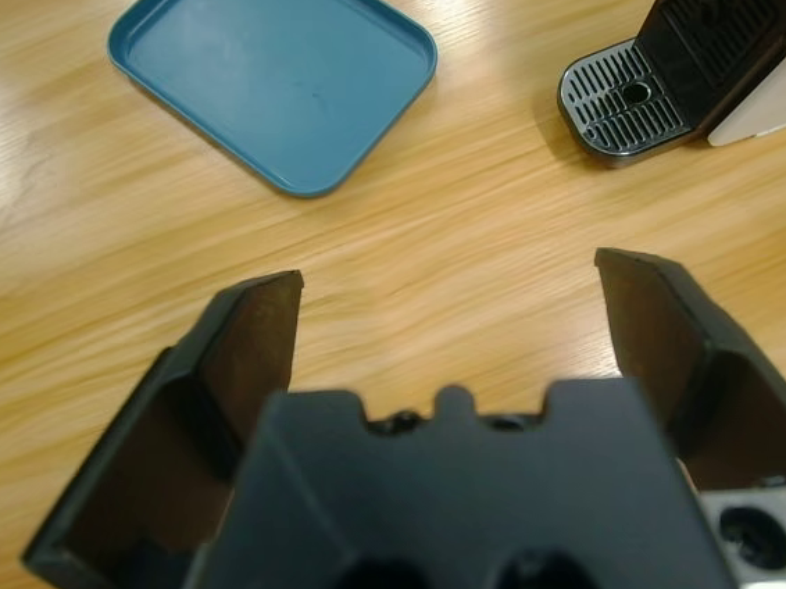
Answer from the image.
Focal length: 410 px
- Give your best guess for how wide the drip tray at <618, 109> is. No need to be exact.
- 7 centimeters or so.
